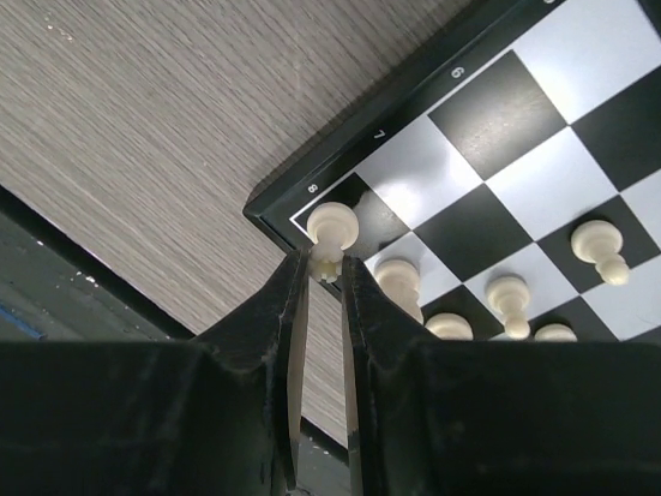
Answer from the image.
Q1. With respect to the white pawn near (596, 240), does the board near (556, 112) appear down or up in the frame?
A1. up

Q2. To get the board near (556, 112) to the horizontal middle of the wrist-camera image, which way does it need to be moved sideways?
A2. left

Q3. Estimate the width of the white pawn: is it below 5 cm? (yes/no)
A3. yes

